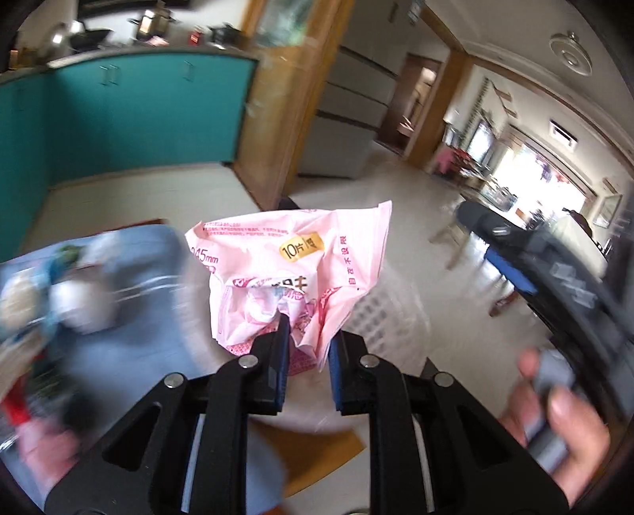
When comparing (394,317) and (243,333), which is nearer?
(243,333)

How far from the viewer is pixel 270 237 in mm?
110

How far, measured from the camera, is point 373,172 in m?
2.401

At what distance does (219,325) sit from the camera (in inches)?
4.45

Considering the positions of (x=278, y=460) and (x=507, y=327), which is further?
(x=507, y=327)

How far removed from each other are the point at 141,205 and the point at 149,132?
0.457 metres

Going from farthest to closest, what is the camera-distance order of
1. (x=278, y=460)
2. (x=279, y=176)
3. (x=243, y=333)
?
(x=279, y=176)
(x=278, y=460)
(x=243, y=333)

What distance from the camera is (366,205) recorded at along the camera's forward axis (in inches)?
66.93

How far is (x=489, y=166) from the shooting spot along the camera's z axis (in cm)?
382.2

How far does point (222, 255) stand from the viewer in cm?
11.0

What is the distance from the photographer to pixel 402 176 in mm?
2774

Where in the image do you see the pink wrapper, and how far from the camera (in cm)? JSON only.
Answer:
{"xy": [292, 273], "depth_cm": 10.3}

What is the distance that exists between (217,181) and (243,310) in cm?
141.1

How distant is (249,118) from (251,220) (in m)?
1.421

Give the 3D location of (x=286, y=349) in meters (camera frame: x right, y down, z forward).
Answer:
(-0.008, 0.037, 0.090)

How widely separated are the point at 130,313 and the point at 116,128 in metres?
1.332

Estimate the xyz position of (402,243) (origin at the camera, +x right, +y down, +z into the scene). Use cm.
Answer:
(60.2, -7.5, 145.3)

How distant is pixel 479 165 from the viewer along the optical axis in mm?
3745
